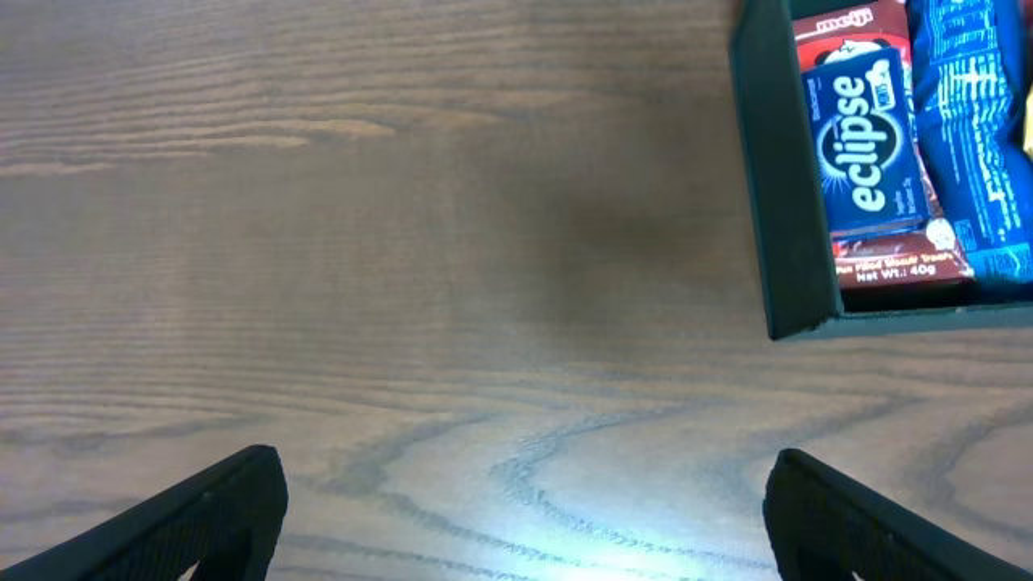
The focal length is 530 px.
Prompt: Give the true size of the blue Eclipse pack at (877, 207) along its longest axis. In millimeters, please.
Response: 78 mm

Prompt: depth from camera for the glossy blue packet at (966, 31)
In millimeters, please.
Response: 230 mm

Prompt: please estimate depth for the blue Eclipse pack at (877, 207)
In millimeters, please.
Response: 210 mm

